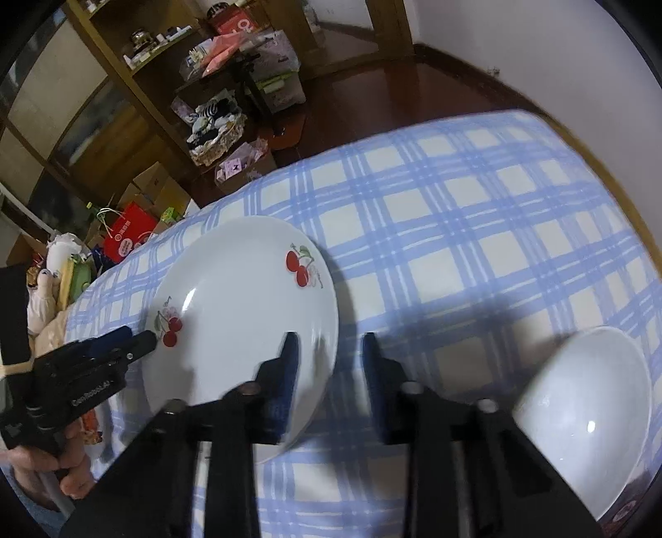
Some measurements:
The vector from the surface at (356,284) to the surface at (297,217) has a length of 7.8 cm.
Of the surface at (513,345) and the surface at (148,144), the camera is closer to the surface at (513,345).
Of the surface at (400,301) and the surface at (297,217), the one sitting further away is the surface at (297,217).
